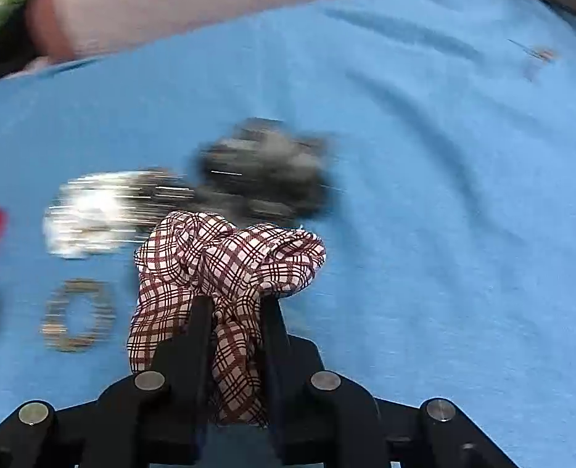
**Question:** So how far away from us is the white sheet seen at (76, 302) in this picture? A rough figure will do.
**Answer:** not in the image

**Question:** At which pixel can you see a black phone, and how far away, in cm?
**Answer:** not in frame

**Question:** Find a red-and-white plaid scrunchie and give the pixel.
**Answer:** (231, 258)

